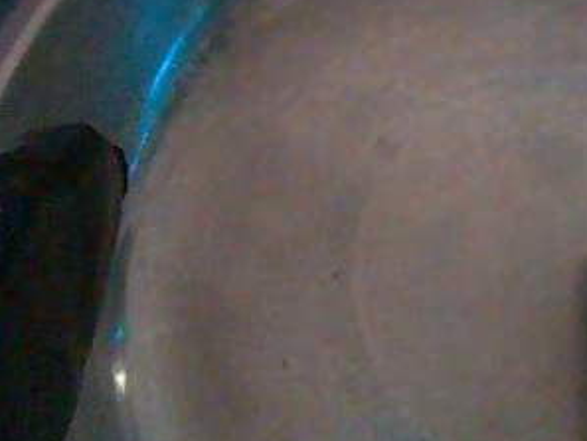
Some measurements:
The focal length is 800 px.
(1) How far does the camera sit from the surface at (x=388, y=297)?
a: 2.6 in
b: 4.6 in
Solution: b
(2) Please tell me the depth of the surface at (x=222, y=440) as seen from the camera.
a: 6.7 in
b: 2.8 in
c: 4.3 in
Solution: c
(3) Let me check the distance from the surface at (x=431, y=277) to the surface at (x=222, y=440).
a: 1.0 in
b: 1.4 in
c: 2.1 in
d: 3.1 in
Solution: b
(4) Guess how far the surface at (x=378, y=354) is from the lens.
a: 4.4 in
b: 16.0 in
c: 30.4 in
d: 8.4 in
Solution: a
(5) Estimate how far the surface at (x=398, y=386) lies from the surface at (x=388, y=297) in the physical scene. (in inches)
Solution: 0.5 in
